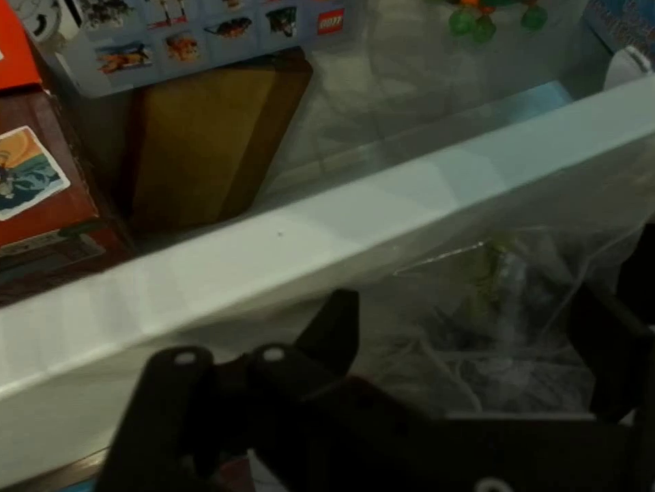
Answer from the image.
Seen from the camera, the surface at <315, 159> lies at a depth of 597mm.
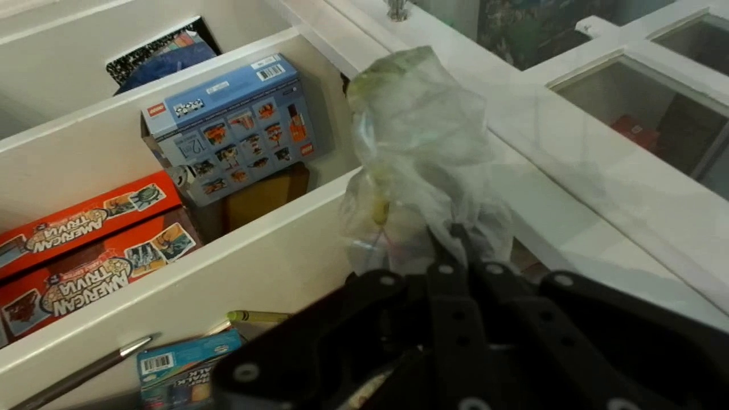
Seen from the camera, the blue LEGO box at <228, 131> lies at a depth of 528mm.
